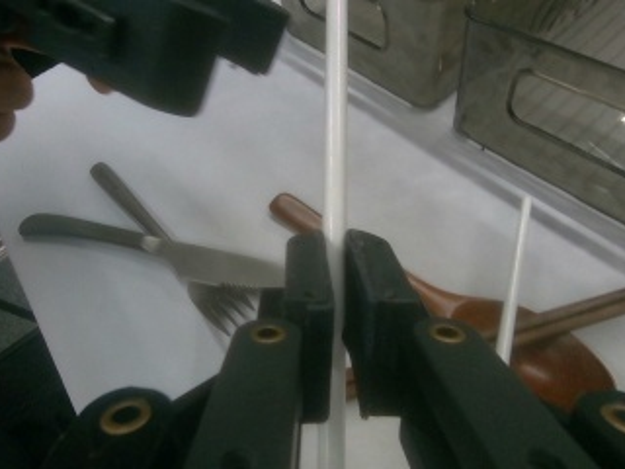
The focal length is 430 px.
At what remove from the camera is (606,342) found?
0.614 feet

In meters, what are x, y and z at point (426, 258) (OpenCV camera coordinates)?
(0.059, 0.013, 0.222)

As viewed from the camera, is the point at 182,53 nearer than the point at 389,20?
Yes

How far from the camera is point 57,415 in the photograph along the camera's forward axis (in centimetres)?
29.2

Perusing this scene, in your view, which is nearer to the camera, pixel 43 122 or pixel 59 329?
pixel 59 329

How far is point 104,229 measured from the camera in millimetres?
263

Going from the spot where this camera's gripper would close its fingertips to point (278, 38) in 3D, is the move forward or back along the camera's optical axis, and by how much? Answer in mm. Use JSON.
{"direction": "forward", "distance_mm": 37}

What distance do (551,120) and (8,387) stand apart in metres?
0.44

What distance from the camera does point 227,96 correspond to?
1.043ft

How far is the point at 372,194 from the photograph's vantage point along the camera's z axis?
0.818 ft

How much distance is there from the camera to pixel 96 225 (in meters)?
0.27

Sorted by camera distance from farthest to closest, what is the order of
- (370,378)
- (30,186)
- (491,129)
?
1. (30,186)
2. (491,129)
3. (370,378)

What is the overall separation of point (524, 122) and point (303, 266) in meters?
0.18

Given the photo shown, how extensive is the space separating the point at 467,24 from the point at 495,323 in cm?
13.8

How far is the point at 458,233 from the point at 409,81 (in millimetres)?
104

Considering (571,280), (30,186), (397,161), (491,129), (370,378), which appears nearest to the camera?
(370,378)

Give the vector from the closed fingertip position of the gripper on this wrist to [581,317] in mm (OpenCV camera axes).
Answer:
(106, 28, 66)

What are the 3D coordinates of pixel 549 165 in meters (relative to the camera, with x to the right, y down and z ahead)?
(0.121, -0.035, 0.221)

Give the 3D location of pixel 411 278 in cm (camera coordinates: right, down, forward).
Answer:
(4.7, 2.1, 20.7)

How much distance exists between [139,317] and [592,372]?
21.4 centimetres

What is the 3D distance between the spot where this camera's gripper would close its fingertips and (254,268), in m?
0.12

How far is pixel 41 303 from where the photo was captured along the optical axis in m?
0.25

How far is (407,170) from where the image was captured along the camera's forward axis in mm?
254

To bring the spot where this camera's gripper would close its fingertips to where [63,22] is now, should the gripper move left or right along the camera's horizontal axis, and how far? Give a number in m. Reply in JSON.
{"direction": "left", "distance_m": 0.054}

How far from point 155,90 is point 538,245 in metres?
0.20

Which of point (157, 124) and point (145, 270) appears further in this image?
point (157, 124)

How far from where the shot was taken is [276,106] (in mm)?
303
